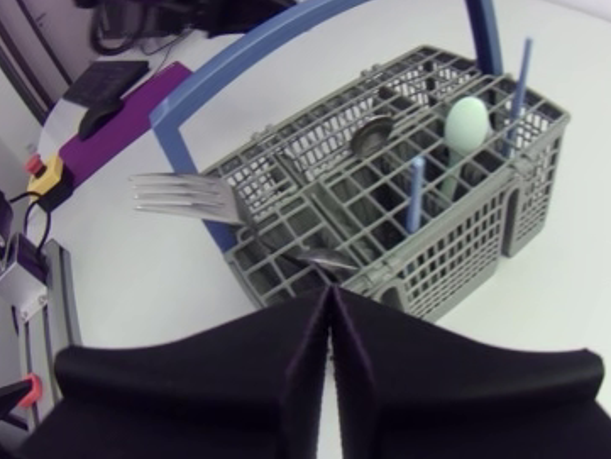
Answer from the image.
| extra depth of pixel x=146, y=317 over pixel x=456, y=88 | 5.0 in |
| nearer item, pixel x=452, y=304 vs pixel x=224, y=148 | pixel x=452, y=304 |
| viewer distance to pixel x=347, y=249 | 7.1 in |
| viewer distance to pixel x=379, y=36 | 22.1 in |
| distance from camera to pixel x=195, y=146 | 20.8 in |
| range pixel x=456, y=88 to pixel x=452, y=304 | 6.1 in |
